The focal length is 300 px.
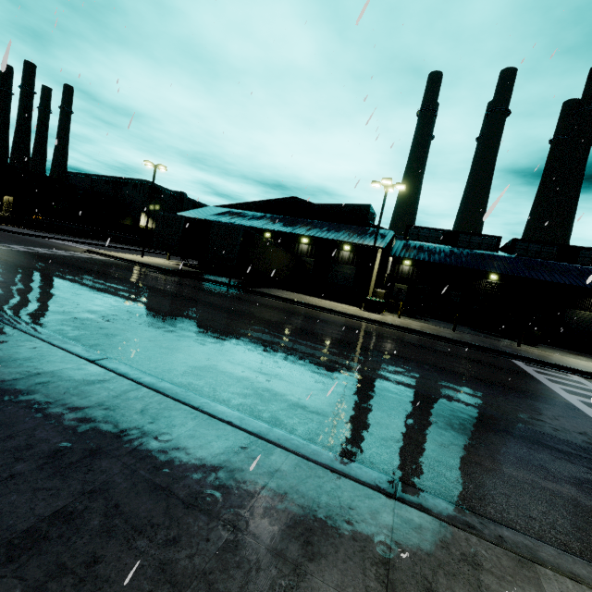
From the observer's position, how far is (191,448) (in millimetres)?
3395

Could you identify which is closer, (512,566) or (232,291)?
(512,566)

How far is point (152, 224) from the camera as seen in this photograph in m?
71.6

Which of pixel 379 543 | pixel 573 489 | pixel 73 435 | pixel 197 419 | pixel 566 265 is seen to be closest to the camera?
pixel 379 543

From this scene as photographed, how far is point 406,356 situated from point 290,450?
8.85 metres

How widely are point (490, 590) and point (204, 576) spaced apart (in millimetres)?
2290

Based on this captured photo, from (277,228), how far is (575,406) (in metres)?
25.8

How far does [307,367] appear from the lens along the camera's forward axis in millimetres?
7801

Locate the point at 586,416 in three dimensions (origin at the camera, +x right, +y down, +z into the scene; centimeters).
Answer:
(826, 343, 841)

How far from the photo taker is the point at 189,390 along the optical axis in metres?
5.13

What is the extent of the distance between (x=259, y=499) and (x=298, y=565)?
679 mm

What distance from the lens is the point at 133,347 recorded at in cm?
679

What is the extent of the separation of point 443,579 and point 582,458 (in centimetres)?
551

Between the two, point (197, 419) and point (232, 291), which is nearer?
point (197, 419)

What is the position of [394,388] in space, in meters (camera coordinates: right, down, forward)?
(2.52, 2.36, 7.58)

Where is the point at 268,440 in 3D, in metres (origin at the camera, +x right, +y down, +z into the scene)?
(-0.35, 1.86, 3.79)

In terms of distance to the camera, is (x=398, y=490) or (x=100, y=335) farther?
(x=100, y=335)

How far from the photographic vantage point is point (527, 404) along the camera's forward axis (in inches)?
331

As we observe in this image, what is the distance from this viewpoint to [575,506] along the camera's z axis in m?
4.18

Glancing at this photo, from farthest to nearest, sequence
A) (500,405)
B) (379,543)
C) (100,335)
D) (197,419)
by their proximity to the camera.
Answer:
(500,405) → (100,335) → (197,419) → (379,543)

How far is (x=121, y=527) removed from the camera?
2.32m

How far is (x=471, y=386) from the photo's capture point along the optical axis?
9133mm

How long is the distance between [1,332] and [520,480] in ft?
30.3
